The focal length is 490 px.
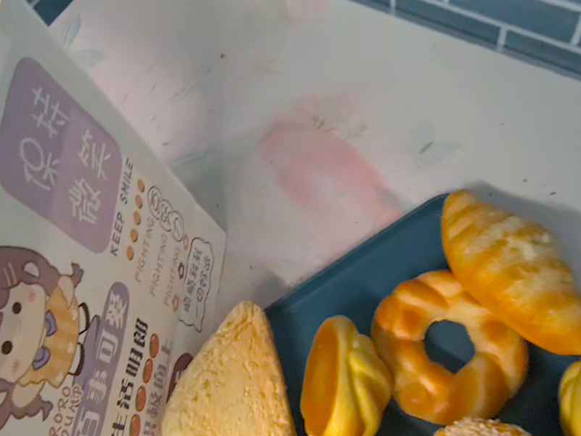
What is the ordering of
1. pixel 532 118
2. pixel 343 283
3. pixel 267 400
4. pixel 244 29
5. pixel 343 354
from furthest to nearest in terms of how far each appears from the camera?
pixel 244 29 → pixel 532 118 → pixel 343 283 → pixel 267 400 → pixel 343 354

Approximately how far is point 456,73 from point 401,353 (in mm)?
268

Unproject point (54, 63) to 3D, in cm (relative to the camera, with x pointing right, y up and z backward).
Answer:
(-12.1, 7.3, -24.5)

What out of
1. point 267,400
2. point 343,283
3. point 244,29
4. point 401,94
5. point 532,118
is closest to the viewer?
point 267,400

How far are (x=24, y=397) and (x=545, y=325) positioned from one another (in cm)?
30.3

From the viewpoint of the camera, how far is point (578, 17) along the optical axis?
1.426 ft

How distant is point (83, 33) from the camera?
642 millimetres

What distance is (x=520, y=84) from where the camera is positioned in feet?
1.539

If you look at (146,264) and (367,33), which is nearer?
(146,264)

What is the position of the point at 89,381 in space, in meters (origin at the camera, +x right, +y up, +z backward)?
(-0.114, -0.087, -0.267)

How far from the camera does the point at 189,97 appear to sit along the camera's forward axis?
21.64 inches

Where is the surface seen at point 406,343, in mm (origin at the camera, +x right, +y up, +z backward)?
(83, -86, -361)

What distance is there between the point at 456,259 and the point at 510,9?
9.54 inches

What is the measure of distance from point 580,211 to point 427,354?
0.167 m

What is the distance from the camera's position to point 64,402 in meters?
0.247

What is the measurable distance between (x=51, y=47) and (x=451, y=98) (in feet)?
1.177

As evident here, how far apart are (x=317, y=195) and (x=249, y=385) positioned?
0.181 metres

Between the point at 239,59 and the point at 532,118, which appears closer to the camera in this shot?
the point at 532,118

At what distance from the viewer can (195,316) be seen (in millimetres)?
400

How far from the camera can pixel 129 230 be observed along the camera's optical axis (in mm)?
309

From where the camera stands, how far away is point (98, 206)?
0.278 meters

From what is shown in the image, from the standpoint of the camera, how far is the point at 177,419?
327mm

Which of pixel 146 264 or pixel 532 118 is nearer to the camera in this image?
pixel 146 264
